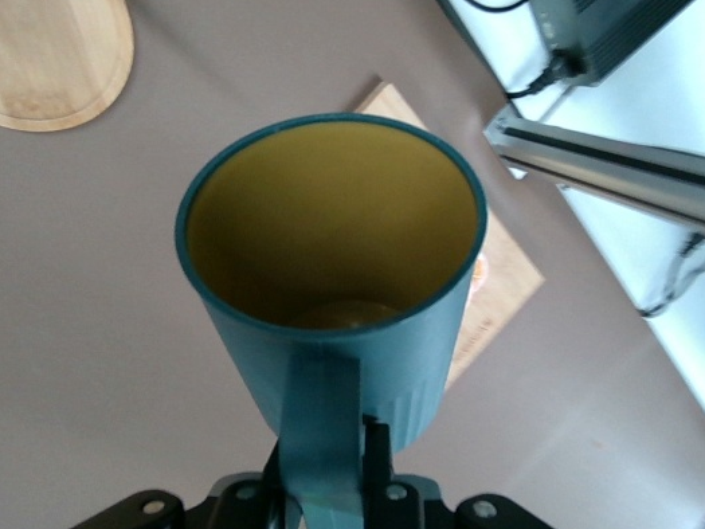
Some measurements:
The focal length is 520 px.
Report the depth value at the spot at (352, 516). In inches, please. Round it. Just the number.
5
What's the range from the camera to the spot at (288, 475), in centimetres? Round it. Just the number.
11
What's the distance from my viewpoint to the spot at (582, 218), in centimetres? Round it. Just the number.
65
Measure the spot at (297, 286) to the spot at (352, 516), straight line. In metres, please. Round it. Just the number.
0.10
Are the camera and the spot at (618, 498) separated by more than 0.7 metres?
Yes
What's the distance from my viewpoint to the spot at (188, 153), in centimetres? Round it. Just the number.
44
